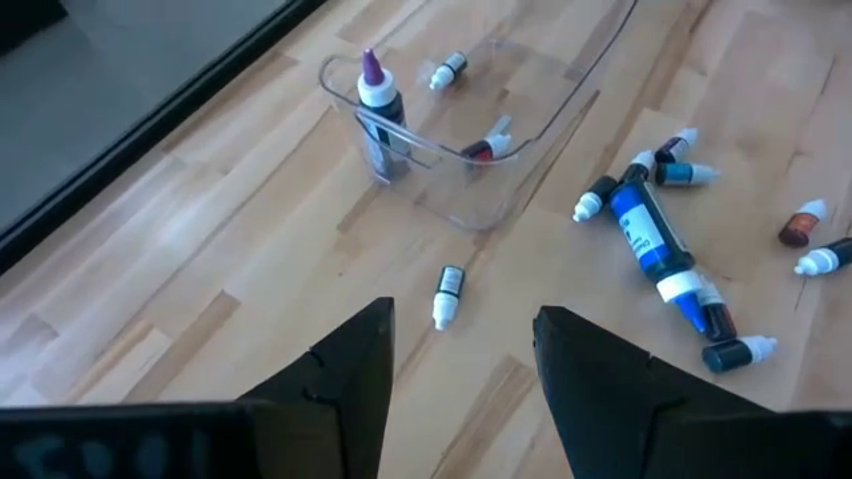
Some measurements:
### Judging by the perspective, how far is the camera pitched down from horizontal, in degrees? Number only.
60

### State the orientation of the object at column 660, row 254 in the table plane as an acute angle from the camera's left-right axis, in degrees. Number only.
75

